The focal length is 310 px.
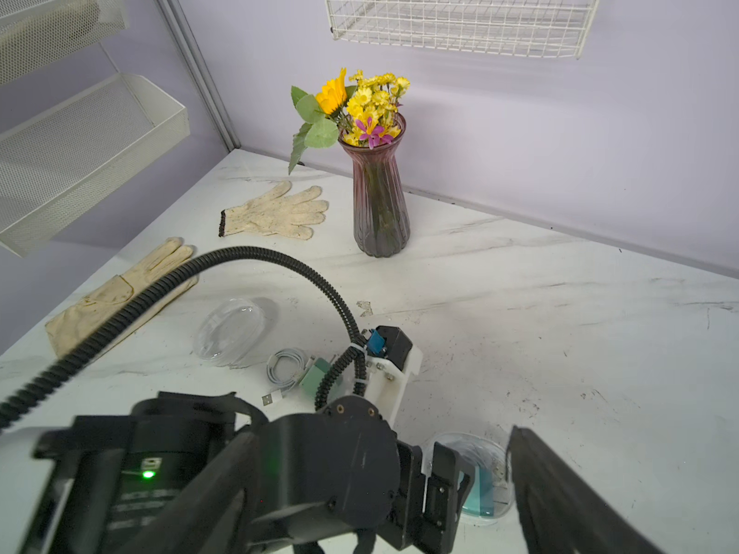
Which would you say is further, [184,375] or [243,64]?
[243,64]

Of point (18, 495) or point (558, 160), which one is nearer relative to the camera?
point (18, 495)

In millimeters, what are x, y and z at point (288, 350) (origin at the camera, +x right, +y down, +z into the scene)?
(-122, 104, 483)

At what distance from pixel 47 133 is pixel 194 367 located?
0.429 meters

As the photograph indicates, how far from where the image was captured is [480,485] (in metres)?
0.330

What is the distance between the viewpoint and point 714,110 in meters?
0.373

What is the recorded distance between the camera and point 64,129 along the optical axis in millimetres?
531

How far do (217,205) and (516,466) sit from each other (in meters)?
0.749

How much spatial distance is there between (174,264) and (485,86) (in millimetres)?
620

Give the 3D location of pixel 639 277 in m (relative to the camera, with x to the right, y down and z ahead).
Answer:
(0.437, 0.001, 0.487)

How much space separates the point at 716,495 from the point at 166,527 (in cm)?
52.9

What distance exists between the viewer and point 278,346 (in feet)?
1.613

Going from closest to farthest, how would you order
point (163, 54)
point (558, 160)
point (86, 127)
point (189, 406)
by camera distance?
point (189, 406), point (558, 160), point (86, 127), point (163, 54)

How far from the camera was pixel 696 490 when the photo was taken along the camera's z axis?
335mm

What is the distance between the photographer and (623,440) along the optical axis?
369 mm

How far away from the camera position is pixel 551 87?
0.437m

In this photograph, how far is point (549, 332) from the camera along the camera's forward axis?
0.455 metres
